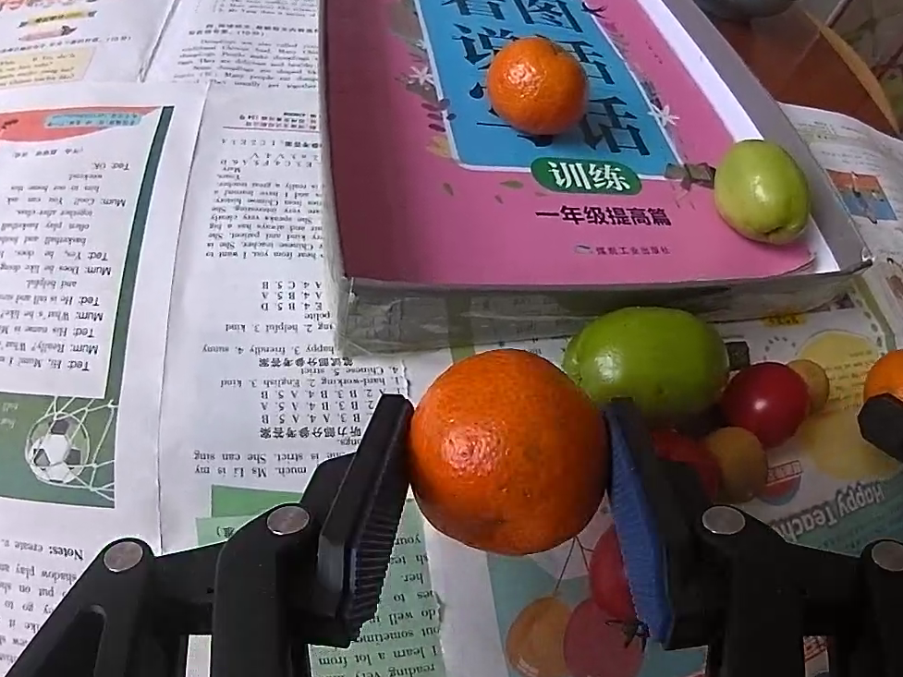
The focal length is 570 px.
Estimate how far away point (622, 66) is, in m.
0.298
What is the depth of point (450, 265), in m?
0.186
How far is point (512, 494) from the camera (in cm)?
9.7
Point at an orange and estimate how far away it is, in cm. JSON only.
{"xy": [506, 451], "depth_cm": 9.8}
